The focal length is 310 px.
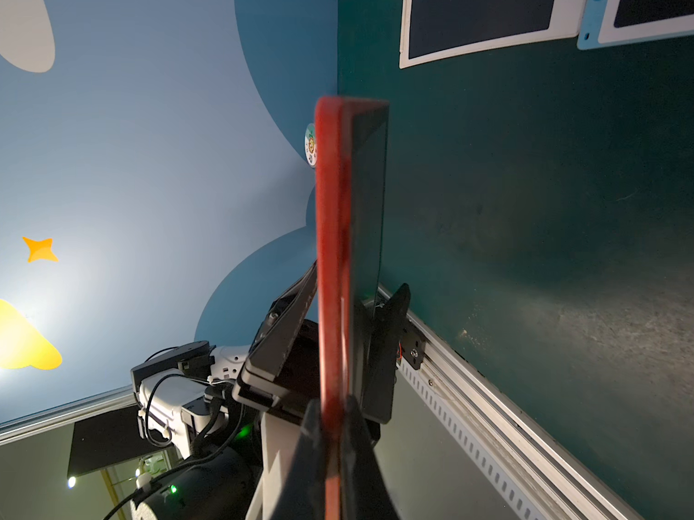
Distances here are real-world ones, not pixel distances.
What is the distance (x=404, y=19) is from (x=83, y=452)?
111.1 centimetres

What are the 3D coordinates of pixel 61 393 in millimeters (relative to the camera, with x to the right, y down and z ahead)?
(-689, 299, 704)

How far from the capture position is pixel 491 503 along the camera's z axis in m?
0.464

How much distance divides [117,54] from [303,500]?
0.718m

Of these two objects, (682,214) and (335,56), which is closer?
(682,214)

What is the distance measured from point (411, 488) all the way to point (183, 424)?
53.2 cm

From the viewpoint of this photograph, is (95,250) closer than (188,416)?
No

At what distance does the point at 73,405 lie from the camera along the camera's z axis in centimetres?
72.1

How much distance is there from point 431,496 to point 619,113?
24.52 inches

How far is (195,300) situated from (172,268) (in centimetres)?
9.7

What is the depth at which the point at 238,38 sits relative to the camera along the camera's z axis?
1.906 feet

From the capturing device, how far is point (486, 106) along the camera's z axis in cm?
36.2

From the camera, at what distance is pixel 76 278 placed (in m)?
0.622

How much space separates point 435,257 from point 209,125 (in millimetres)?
513

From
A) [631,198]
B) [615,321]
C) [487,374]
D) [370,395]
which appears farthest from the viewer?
[487,374]

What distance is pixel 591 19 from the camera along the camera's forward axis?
26.5 cm

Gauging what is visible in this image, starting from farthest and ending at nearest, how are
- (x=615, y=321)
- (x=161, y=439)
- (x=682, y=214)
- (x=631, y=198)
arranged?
1. (x=161, y=439)
2. (x=615, y=321)
3. (x=631, y=198)
4. (x=682, y=214)

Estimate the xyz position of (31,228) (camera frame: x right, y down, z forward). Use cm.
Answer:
(-61.8, -5.7, 55.7)

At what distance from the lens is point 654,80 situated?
0.241 metres

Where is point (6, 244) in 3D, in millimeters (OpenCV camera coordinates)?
(-662, -28, 550)

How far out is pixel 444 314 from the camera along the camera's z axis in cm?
48.6

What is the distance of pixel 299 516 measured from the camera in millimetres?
65

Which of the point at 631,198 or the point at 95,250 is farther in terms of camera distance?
the point at 95,250
